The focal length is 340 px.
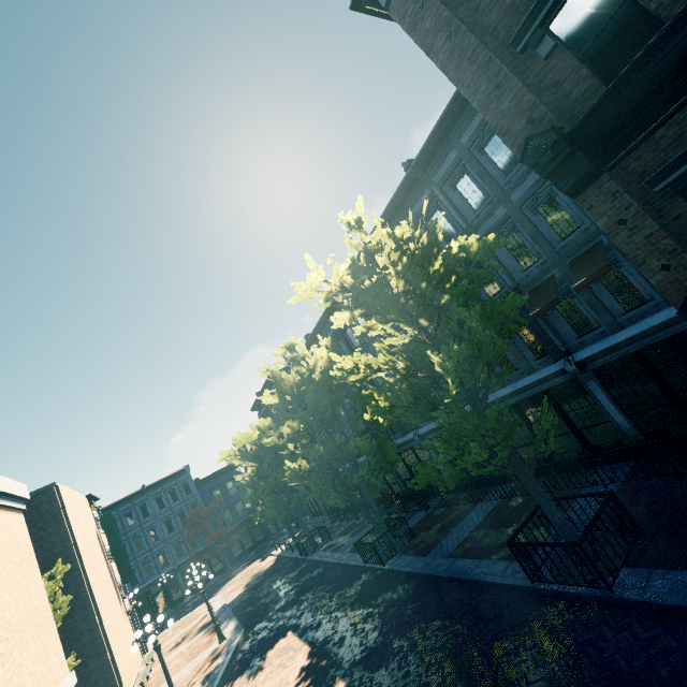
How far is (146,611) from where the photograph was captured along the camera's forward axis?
37469 millimetres

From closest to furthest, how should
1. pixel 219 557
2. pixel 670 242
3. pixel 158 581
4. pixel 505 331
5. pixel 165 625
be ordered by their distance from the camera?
pixel 670 242
pixel 505 331
pixel 165 625
pixel 158 581
pixel 219 557

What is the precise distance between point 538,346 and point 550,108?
28.0 ft

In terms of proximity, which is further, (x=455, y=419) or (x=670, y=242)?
(x=455, y=419)

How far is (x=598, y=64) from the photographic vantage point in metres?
6.50

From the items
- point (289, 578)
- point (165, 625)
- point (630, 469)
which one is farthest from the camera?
point (165, 625)

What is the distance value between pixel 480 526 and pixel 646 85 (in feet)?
44.6

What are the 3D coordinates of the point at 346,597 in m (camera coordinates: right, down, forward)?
(0.11, 10.73, 14.52)

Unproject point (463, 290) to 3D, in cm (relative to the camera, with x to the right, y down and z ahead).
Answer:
(292, -130, 838)

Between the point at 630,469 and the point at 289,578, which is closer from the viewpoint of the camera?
the point at 630,469

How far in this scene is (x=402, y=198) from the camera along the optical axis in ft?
50.9

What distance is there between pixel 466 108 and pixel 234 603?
1258 inches

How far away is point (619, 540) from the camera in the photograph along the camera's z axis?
8156 mm

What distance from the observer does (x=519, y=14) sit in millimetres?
7109

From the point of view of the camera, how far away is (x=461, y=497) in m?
16.2

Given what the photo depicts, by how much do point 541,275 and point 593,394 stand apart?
15.0 feet

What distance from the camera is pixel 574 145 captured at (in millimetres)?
6762

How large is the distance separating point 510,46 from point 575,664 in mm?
12221

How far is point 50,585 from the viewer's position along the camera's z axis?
14.6m

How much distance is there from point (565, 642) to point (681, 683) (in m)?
1.99

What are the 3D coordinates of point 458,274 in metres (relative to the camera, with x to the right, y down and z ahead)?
(2.93, -1.76, 8.71)

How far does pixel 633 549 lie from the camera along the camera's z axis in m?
7.73
